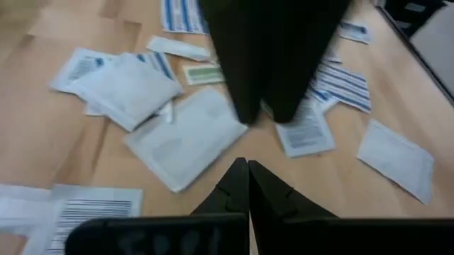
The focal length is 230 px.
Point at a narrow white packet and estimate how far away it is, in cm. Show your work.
Position in the image: (161, 44)
Opposite edges: (149, 41), (209, 56)
Size in the image = sqrt((209 - 149)^2 + (56 - 41)^2) = 62 px
Physical size ≈ 5.9 cm
Depth = focal length * physical size / size in the image = 230 * 5.9 / 62 = 21.9 cm
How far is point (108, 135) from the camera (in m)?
0.157
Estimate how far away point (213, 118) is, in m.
0.183
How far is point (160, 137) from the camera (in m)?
0.164
